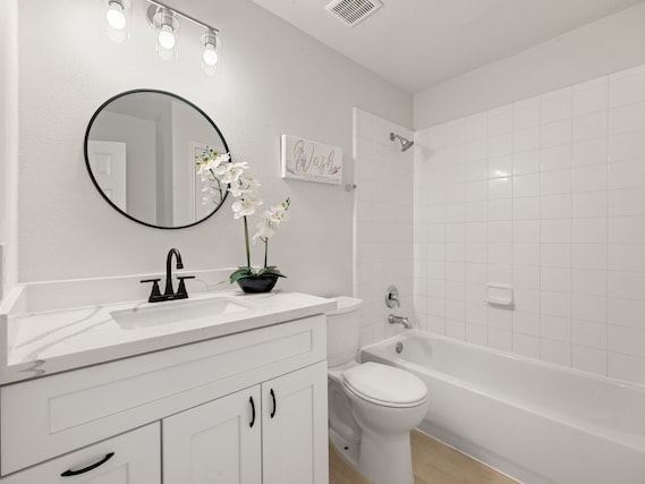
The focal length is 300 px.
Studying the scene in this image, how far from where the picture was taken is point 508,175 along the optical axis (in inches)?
85.6

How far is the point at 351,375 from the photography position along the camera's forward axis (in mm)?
1591

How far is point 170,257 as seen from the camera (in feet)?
3.85

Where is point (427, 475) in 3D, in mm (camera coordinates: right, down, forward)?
(548, 1224, 1604)

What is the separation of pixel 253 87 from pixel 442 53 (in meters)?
1.38

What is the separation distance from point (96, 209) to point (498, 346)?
2522mm

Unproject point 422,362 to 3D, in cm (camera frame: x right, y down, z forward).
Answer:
(79, 95, 243)

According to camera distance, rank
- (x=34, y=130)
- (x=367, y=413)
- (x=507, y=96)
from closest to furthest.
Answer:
(x=34, y=130) < (x=367, y=413) < (x=507, y=96)

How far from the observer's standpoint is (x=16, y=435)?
583 millimetres

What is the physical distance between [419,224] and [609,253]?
46.5 inches

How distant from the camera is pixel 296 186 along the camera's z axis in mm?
1771

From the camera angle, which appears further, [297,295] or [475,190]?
[475,190]

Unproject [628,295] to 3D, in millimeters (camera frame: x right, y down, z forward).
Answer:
(1690, 294, 1750)

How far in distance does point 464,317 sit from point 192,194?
2123 mm

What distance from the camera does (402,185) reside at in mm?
2542

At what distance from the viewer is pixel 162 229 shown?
1.27 m

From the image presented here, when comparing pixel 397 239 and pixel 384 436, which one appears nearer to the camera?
pixel 384 436

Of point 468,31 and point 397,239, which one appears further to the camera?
point 397,239

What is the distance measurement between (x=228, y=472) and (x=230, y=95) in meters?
1.55

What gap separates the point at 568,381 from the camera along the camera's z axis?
1891 millimetres

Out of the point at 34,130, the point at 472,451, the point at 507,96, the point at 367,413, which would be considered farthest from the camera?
the point at 507,96

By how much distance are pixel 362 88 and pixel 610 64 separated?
1425mm

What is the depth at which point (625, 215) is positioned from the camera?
1763mm
